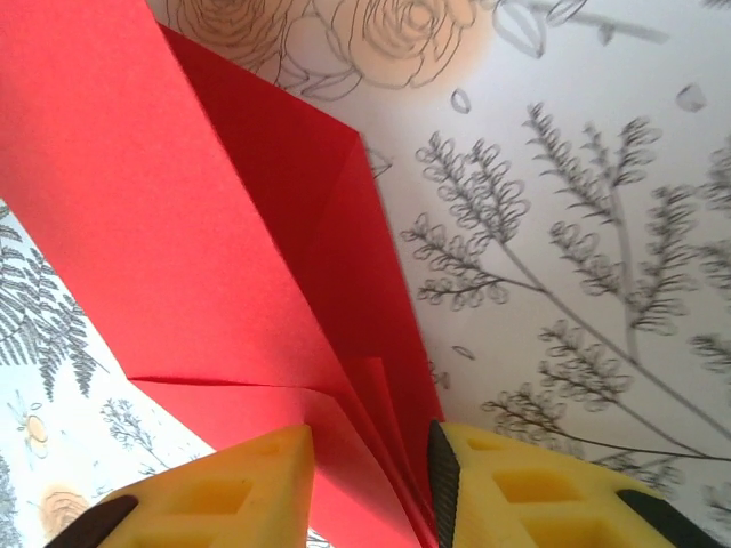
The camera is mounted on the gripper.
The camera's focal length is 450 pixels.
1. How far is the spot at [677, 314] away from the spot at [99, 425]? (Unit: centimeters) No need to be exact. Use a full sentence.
The distance from the spot at [677, 314] to the spot at [99, 425] is 17 centimetres.
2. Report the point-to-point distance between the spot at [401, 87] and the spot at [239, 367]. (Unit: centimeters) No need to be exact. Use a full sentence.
The 3D distance between the spot at [401, 87] and the spot at [239, 367] comes to 7 centimetres.
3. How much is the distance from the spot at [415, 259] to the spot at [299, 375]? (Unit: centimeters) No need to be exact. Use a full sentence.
The actual distance between the spot at [415, 259] and the spot at [299, 375] is close to 3 centimetres.
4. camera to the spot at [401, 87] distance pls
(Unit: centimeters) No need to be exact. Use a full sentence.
The spot at [401, 87] sits 9 centimetres from the camera.
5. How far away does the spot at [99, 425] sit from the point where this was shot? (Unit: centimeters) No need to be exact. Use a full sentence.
In camera coordinates, the spot at [99, 425] has a depth of 15 centimetres.
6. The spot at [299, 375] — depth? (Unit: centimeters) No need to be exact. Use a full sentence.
The camera's distance to the spot at [299, 375] comes out to 9 centimetres.
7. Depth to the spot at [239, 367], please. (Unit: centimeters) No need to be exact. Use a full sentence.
From the viewpoint of this photo, the spot at [239, 367] is 10 centimetres away.
